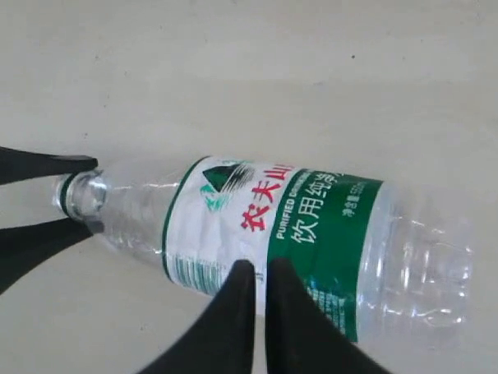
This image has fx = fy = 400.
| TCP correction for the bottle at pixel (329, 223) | 3 centimetres to the right; 0 centimetres up |
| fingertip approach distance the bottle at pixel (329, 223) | 3 centimetres |
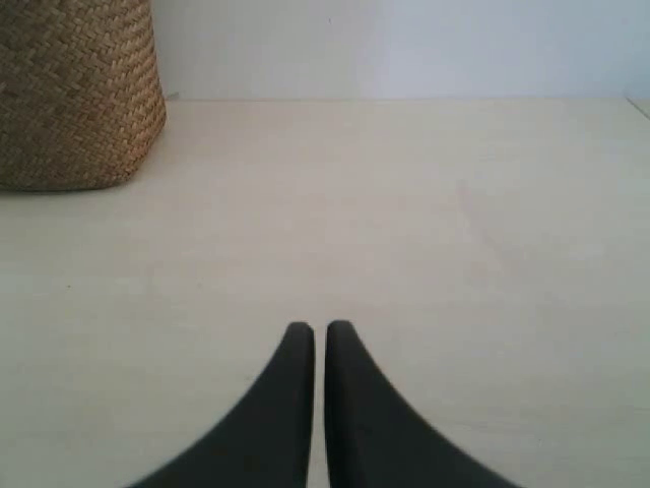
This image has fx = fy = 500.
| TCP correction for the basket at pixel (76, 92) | 21 centimetres to the left; 3 centimetres up |
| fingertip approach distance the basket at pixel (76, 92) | 34 centimetres |
